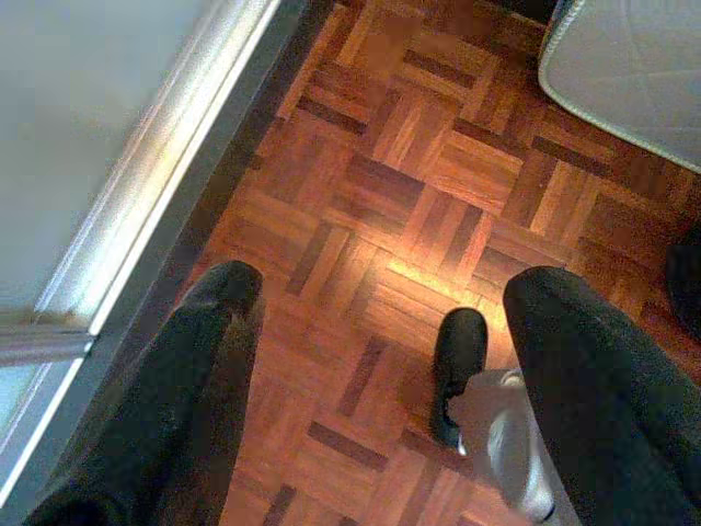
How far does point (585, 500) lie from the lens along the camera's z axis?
7.1 cm

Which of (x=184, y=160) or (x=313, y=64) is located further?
(x=313, y=64)

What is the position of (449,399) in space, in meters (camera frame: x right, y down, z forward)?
(0.132, 0.188, 0.616)

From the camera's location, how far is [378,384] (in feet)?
2.102

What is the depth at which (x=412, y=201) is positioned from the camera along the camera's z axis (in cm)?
68.4

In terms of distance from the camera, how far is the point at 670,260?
652 millimetres

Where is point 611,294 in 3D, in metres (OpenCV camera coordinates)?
(0.378, 0.046, 0.653)

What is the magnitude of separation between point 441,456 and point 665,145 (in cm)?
57.9

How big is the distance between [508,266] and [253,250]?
0.380m

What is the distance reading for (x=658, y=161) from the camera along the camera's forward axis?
0.681 m

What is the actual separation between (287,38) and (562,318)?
2.288 ft

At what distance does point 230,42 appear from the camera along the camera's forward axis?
0.608 metres

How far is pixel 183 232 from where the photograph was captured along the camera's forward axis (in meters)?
0.585

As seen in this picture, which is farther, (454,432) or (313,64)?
(313,64)

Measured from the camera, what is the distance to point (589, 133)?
2.269 feet

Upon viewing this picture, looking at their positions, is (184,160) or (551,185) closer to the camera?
(184,160)

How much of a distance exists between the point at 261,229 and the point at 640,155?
1.935ft

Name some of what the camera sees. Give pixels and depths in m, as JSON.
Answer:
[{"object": "parquet floor", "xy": [405, 208], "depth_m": 0.682}]
